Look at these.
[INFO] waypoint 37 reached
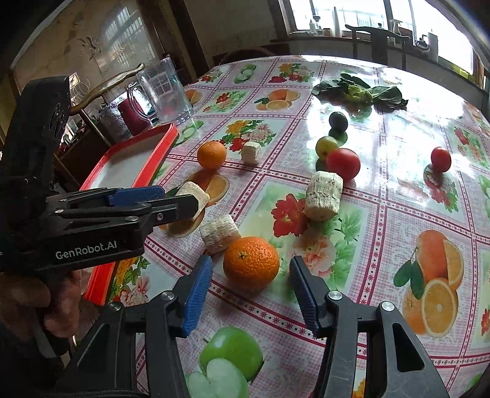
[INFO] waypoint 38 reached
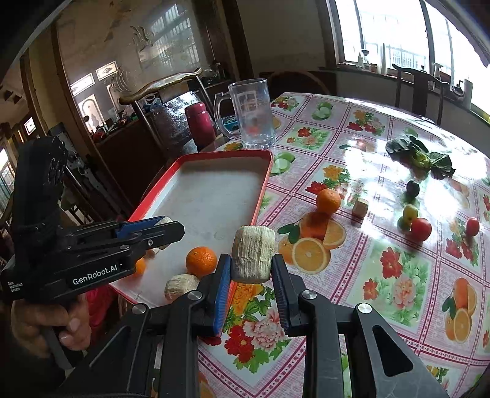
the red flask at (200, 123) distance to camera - 50 cm.
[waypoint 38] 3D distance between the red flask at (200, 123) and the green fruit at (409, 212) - 54 cm.
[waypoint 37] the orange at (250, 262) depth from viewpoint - 11 cm.
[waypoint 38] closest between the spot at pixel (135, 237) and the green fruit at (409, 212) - The spot at pixel (135, 237).
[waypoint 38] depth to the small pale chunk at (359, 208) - 22 cm.
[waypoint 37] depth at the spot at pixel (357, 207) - 14 cm.
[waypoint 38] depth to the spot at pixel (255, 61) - 144 cm.
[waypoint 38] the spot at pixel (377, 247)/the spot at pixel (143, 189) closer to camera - The spot at pixel (377, 247).
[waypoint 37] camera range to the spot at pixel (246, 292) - 13 cm.
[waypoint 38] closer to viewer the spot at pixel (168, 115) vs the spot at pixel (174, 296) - The spot at pixel (174, 296).
